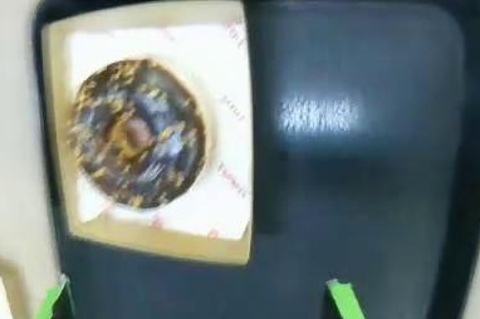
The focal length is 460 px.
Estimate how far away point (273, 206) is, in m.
0.276
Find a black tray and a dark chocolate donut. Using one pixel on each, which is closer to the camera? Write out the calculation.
Black tray: at (378, 63), depth ≈ 22.8 cm
Dark chocolate donut: at (138, 132), depth ≈ 25.9 cm
Depths: 22.8 < 25.9
Closer: black tray
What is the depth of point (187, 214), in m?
0.281
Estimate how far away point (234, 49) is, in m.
0.247
